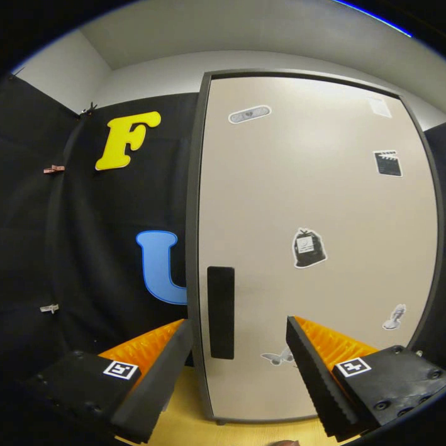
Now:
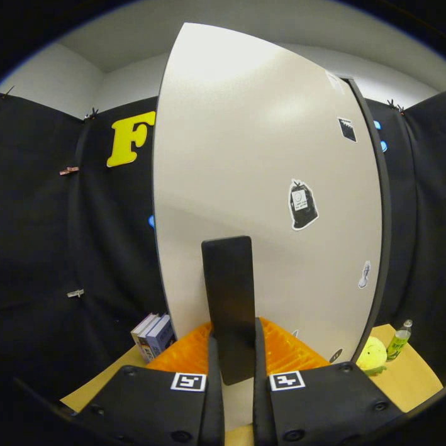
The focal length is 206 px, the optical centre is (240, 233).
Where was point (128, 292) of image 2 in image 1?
[106, 312]
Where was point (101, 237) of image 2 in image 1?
[81, 248]
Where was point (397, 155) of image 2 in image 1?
hidden
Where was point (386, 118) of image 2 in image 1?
hidden
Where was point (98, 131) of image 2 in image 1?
[92, 129]
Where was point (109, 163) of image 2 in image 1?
[98, 166]
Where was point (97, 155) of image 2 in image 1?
[87, 155]
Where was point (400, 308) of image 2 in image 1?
hidden
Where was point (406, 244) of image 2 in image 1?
hidden
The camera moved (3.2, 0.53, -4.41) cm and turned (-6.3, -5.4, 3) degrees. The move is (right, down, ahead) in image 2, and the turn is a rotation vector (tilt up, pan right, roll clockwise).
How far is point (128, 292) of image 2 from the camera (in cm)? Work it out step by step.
In image 1: (106, 312)
Lens distortion: too large to triangulate
Depth: about 77.6 cm
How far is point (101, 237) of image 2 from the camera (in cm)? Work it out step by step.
In image 1: (81, 248)
Lens distortion: too large to triangulate
Depth: about 74.6 cm
